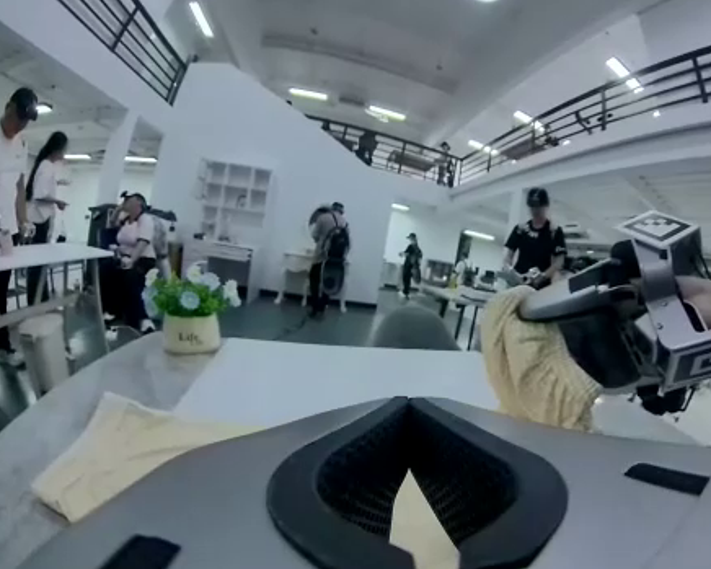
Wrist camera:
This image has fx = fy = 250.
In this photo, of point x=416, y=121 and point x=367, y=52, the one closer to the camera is point x=367, y=52.
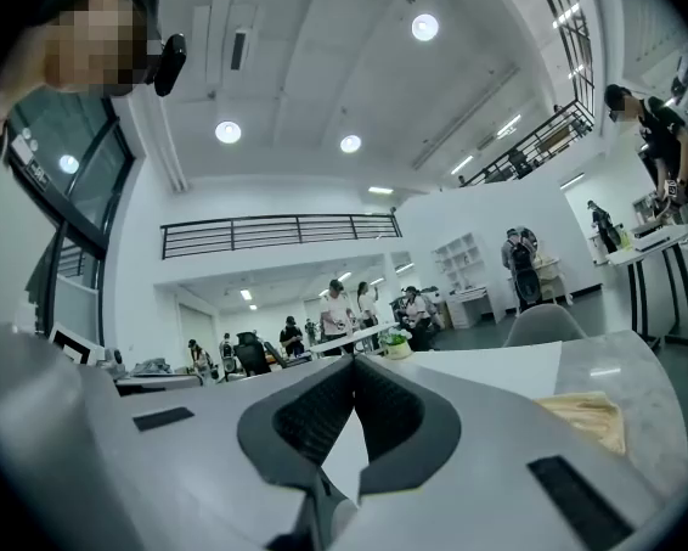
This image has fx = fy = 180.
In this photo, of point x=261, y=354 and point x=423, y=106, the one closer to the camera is point x=261, y=354.
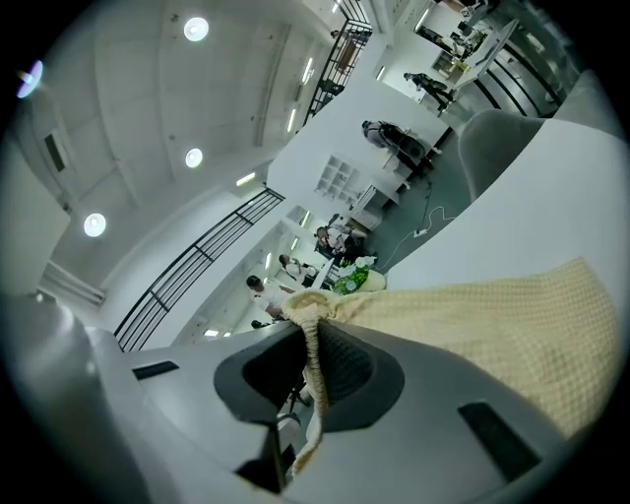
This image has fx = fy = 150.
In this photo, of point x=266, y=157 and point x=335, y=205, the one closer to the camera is point x=335, y=205.
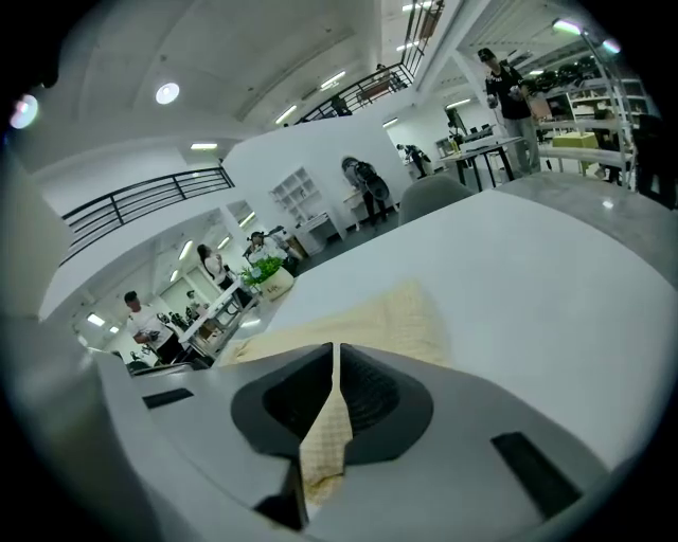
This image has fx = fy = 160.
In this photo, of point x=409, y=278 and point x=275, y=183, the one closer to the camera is point x=409, y=278.
